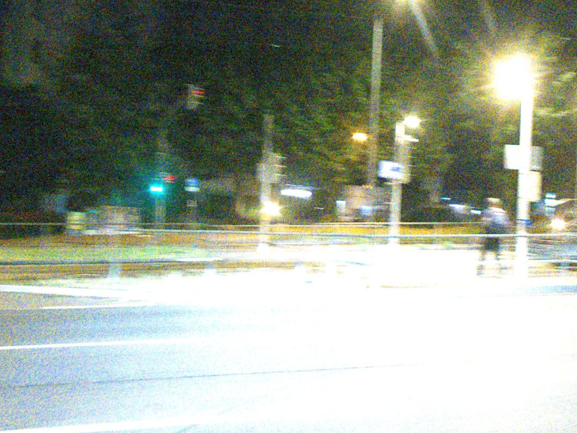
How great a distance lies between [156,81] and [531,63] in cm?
2126

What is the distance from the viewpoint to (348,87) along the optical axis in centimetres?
4303

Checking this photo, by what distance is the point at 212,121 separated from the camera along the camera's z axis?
143 ft

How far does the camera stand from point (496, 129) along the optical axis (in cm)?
4027

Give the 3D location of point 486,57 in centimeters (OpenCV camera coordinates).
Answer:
(1035, -795, 3993)

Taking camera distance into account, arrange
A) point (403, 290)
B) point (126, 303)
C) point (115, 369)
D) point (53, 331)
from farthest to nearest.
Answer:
1. point (403, 290)
2. point (126, 303)
3. point (53, 331)
4. point (115, 369)

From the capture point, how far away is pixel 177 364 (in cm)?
755

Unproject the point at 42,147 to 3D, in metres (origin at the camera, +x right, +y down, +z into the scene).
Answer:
(-14.36, -3.84, 45.82)

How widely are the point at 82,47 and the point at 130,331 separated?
3371 centimetres

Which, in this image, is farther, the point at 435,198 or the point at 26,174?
the point at 435,198

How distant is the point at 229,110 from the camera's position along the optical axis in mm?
42705

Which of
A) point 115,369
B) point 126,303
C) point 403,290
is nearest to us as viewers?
point 115,369

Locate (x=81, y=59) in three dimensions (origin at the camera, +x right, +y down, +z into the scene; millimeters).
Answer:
(-13306, -9642, 50413)

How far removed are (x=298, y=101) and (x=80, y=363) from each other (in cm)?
3667

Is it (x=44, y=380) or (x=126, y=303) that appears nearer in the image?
(x=44, y=380)

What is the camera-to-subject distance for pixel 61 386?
6566 millimetres

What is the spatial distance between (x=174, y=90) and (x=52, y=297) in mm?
33041

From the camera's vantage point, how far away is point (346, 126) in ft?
142

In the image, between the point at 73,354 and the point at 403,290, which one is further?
the point at 403,290

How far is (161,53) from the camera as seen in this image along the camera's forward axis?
150 feet

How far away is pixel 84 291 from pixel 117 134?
30.8 metres

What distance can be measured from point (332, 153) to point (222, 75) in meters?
7.55

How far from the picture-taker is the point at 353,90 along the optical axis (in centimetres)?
4228
